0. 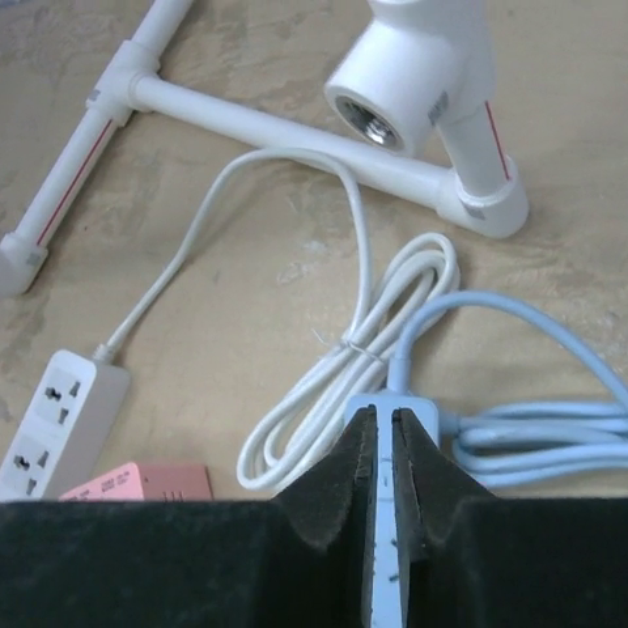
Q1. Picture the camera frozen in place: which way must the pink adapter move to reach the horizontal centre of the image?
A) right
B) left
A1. A)

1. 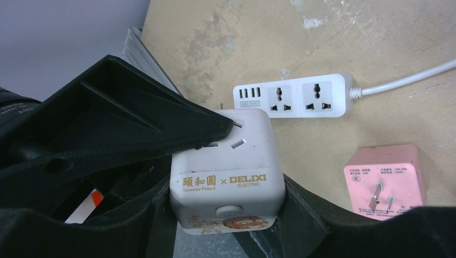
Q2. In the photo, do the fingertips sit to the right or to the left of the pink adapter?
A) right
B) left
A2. B)

